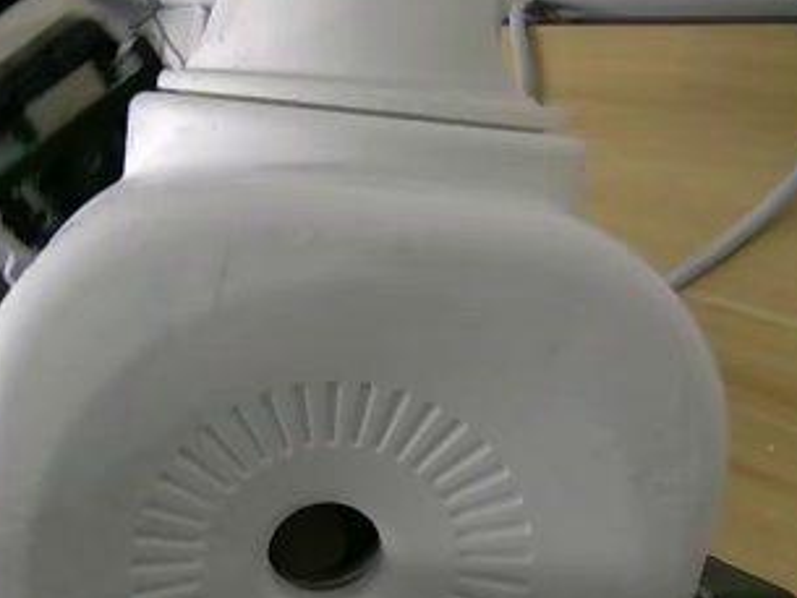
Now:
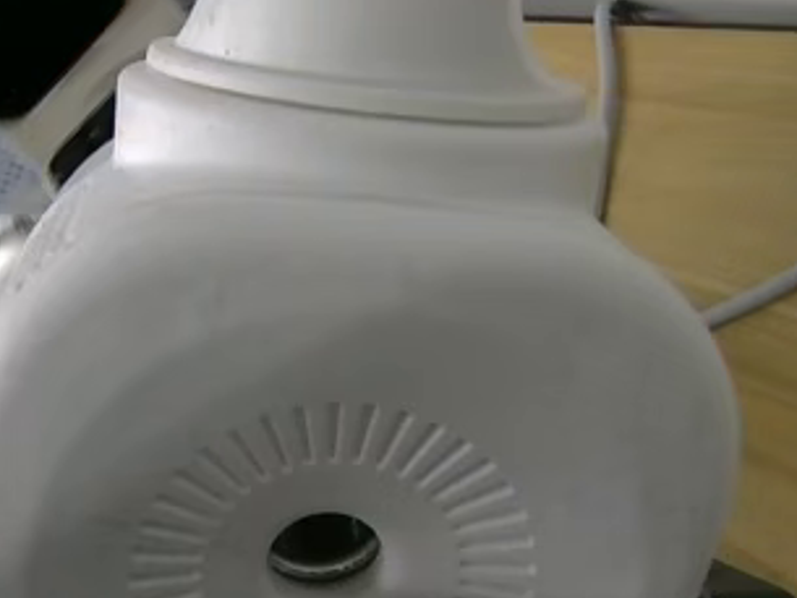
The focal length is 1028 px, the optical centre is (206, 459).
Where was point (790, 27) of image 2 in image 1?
[689, 19]
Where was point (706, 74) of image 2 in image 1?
[614, 69]
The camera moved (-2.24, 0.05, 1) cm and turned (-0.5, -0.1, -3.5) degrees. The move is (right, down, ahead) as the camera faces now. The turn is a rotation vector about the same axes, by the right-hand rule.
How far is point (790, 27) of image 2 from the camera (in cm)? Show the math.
Match in image 1: (689, 19)
Lens distortion: too large to triangulate
Depth by eye ~ 38.9 cm
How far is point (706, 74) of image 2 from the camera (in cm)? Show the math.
Match in image 1: (614, 69)
Lens distortion: too large to triangulate
Depth by eye ~ 41.1 cm
